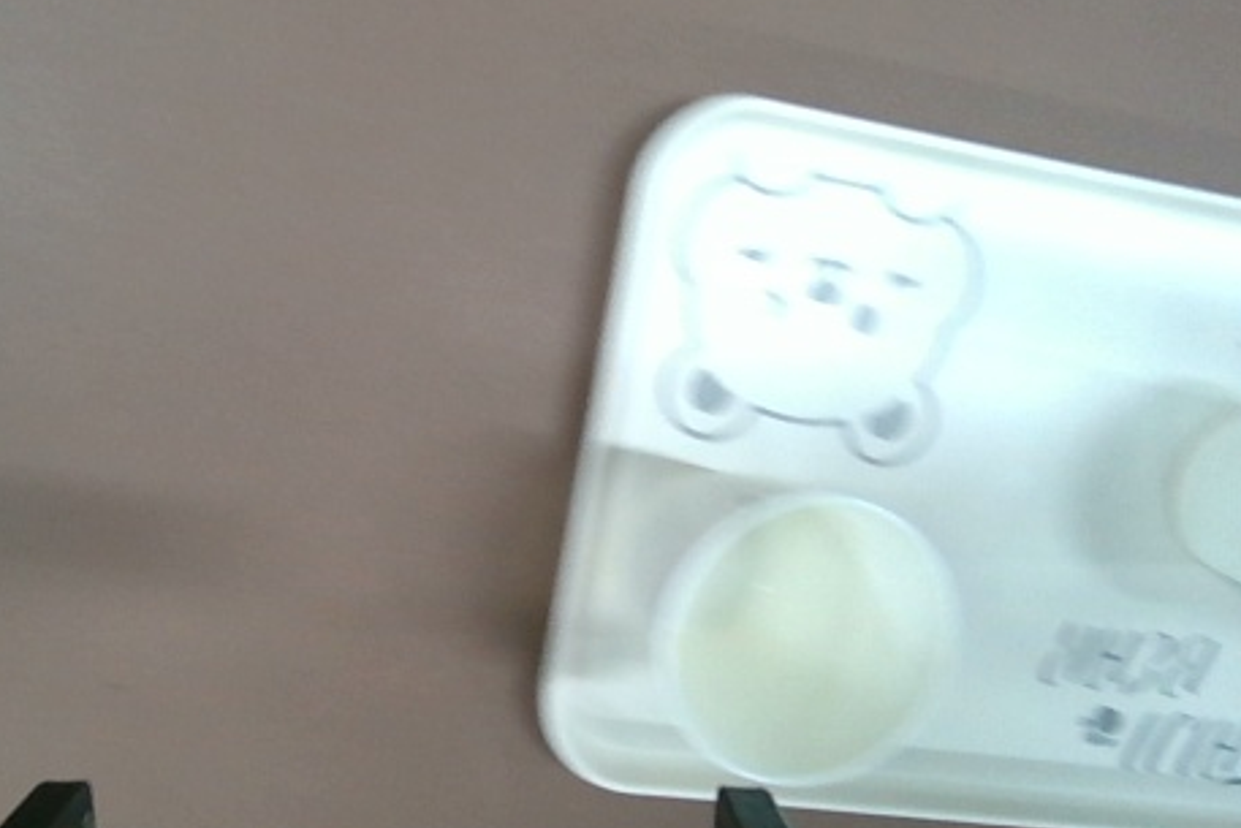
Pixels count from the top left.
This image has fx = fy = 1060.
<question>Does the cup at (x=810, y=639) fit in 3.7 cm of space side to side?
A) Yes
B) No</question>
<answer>B)</answer>
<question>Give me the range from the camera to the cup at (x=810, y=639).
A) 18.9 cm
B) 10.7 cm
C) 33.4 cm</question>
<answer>C)</answer>
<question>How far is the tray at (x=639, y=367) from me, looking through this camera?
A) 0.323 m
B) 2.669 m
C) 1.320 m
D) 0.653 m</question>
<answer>A)</answer>
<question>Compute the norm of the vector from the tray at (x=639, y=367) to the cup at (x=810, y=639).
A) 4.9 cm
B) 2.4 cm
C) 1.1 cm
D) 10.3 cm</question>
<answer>D)</answer>
